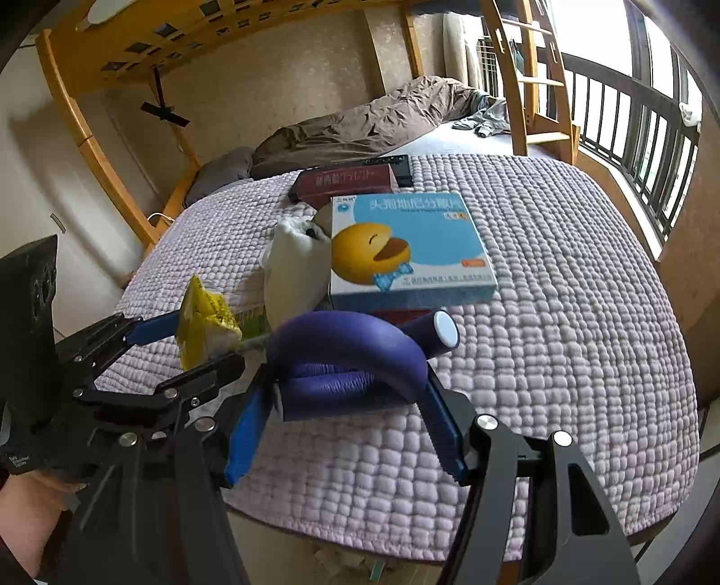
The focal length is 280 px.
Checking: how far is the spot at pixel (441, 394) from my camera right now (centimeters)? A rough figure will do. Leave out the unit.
9
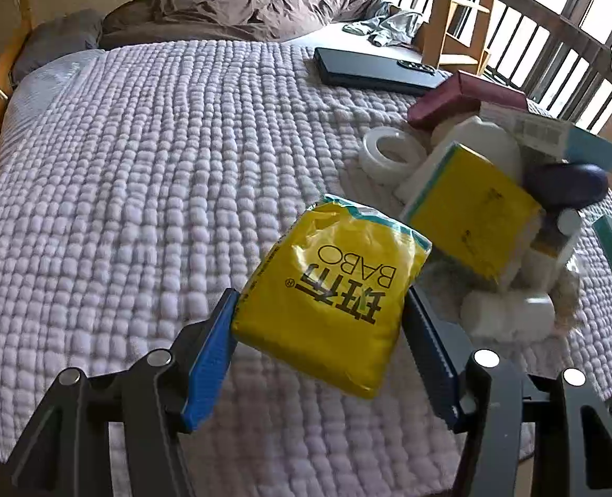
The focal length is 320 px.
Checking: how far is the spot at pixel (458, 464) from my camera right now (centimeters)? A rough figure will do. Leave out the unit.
12
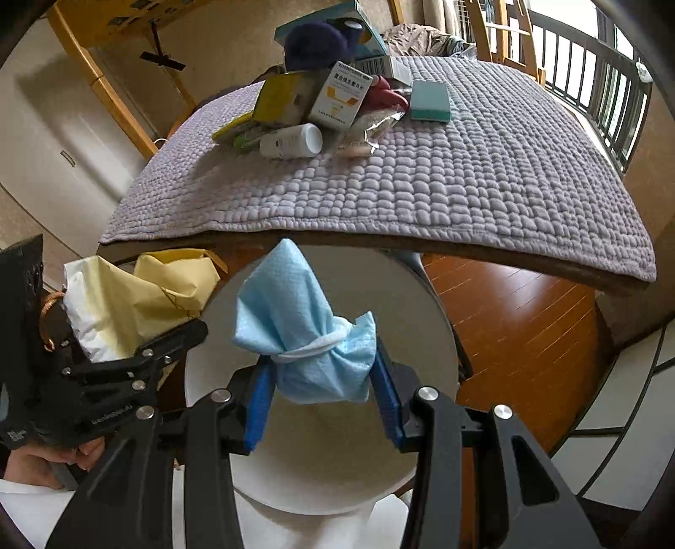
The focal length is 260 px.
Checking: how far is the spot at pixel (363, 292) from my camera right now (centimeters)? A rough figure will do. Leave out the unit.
23
